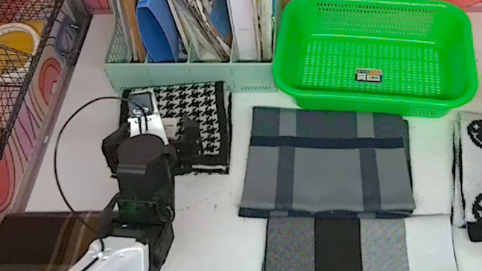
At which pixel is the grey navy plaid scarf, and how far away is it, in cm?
(318, 162), 96.6 cm
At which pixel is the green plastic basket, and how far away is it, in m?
(343, 56), 1.143 m
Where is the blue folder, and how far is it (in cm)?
(158, 37), 98.4 cm
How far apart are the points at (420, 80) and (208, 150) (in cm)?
44.0
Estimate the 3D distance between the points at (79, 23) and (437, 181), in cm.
84.3
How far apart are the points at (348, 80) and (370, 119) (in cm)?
12.2
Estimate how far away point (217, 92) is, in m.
1.018
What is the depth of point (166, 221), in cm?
68.5
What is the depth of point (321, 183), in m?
0.934
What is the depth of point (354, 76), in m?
1.104
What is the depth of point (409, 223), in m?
0.881
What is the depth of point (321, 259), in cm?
86.3
